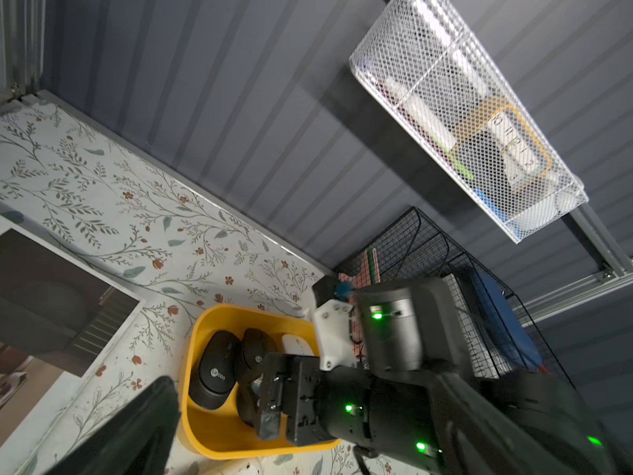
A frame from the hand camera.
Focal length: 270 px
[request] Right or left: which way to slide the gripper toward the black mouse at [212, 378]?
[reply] left
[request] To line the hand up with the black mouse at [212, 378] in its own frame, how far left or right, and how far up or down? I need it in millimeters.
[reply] left 114, down 215
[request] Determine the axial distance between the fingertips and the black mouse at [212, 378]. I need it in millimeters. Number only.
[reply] 164
